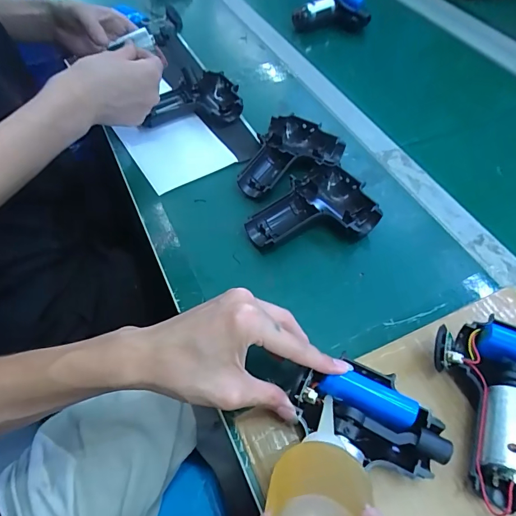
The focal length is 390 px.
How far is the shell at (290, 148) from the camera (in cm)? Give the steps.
Opposite edges: (299, 117), (252, 199)
Actual size ≈ 11.4 cm
Size in the image = √((299 − 252)² + (199 − 117)²) = 95 px
Distance from the camera = focal length × actual size ÷ size in the image = 390 × 11.4 ÷ 95 = 46.8 cm
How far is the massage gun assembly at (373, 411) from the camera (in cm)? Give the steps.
Opposite edges: (304, 371), (444, 464)
Actual size ≈ 12.3 cm
Size in the image = √((444 − 304)² + (464 − 371)²) = 168 px
Distance from the camera = focal length × actual size ÷ size in the image = 390 × 12.3 ÷ 168 = 28.6 cm
